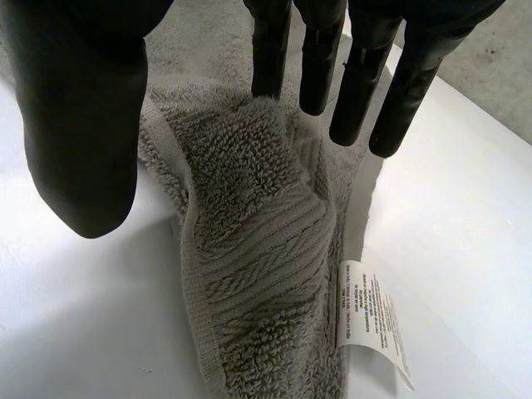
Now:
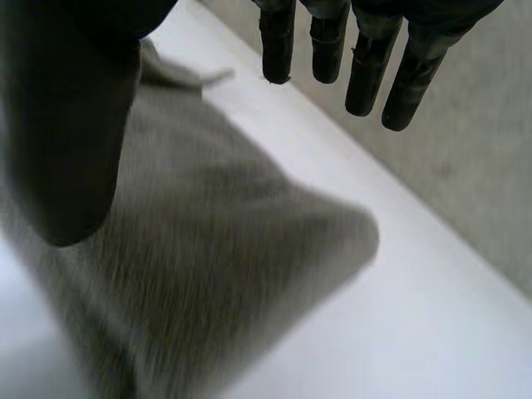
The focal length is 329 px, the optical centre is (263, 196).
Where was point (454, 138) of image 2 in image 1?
[499, 15]
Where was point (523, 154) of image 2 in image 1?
out of view
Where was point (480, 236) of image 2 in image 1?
[527, 120]
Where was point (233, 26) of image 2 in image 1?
out of view
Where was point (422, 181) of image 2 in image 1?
[463, 71]
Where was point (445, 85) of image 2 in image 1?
out of view
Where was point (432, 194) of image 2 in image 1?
[474, 84]
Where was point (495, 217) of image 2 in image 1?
out of view
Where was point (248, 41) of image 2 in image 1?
out of view
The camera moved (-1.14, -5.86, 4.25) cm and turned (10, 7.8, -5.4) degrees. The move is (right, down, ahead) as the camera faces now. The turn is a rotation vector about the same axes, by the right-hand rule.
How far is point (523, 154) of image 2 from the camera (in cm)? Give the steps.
Same point in image 1: out of view, so can't triangulate
Depth ≈ 53.3 cm
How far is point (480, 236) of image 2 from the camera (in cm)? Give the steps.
Same point in image 1: (527, 120)
Lens distortion: small
Without the rotation = (527, 120) rotated by (-10, -7.8, 5.4) degrees = (459, 203)
Disparity in y = 203 - 236 = -33 px
Pixels from centre = 203 - 196 = 7 px
Depth = (focal length × move down - pixels from centre × move ahead) / disparity = (329 × (-5.86) - 7 × 4.25) / (-33) = (-1927.94 - 29.75) / (-33) = -1957.69 / (-33) = 59.3 cm
